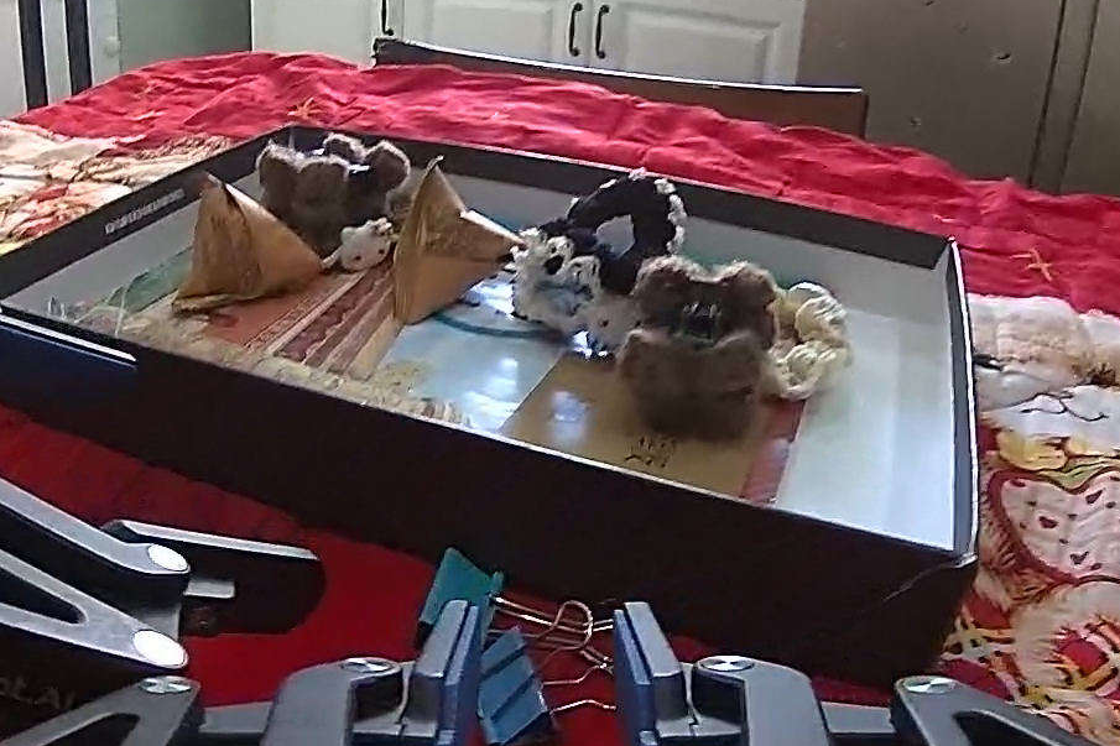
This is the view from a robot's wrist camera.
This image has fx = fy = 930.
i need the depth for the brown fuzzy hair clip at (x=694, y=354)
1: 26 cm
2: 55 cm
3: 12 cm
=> 1: 26 cm
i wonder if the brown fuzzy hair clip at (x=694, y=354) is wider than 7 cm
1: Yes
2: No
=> 2: No
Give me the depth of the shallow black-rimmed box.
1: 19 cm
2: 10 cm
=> 1: 19 cm
